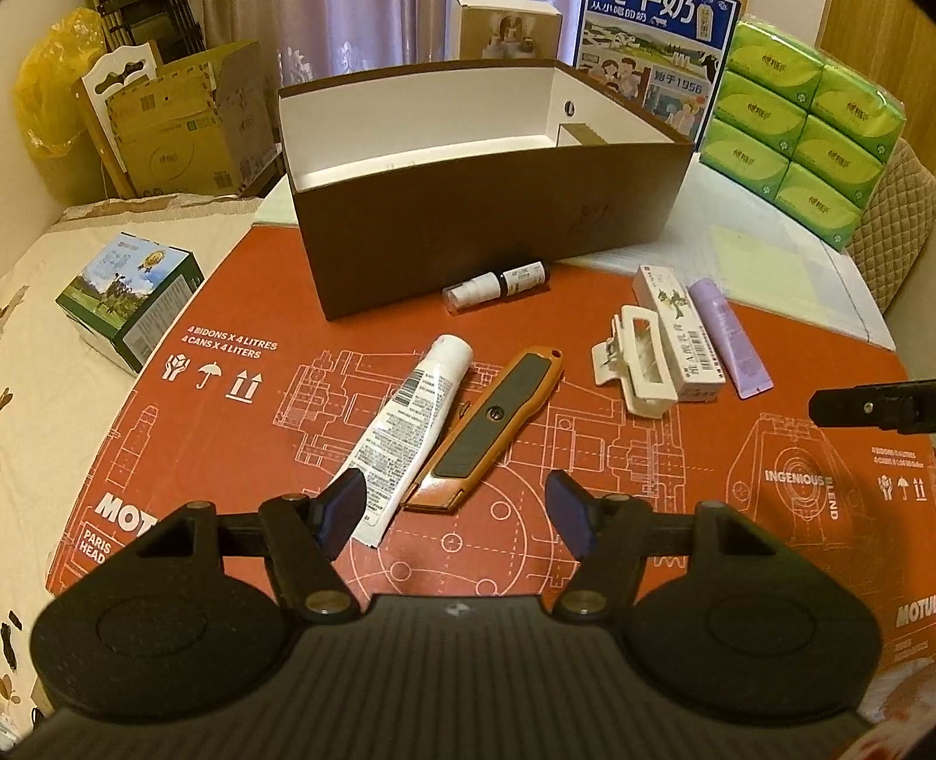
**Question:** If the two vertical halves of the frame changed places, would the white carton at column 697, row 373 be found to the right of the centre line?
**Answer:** No

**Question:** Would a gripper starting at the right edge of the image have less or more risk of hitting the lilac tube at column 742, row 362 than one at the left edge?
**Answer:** More

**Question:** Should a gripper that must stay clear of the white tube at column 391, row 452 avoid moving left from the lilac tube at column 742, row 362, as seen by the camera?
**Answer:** Yes

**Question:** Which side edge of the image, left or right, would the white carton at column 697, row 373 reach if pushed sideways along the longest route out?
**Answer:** Left

